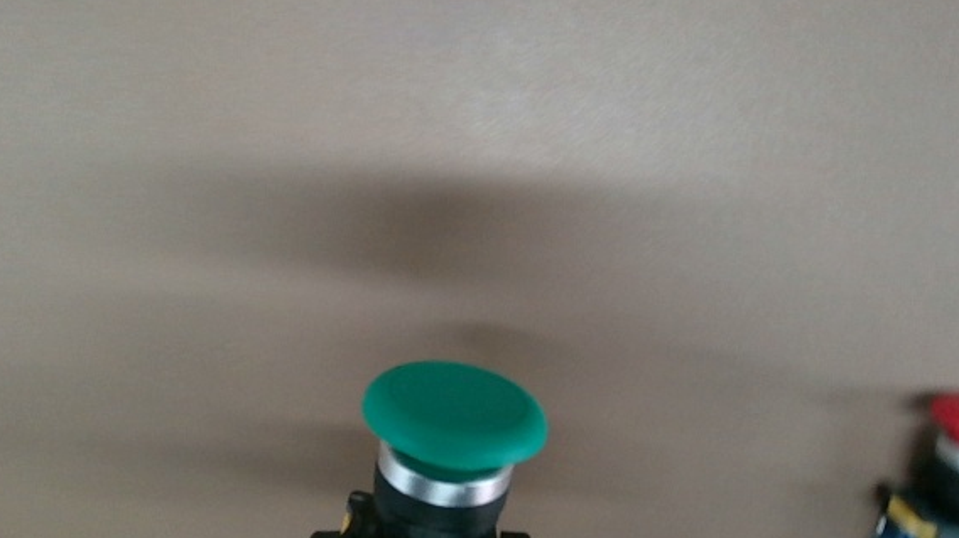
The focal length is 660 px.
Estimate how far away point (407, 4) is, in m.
0.205
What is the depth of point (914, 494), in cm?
22.8
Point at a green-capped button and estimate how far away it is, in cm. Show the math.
Location: (456, 417)
Opposite edges: (367, 420), (544, 420)
Apparent size = 544 − 367 = 177 px
Real size ≈ 3.6 cm
Distance from the camera = focal length × real size / apparent size = 660 × 3.6 / 177 = 13.4 cm
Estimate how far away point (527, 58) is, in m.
0.208
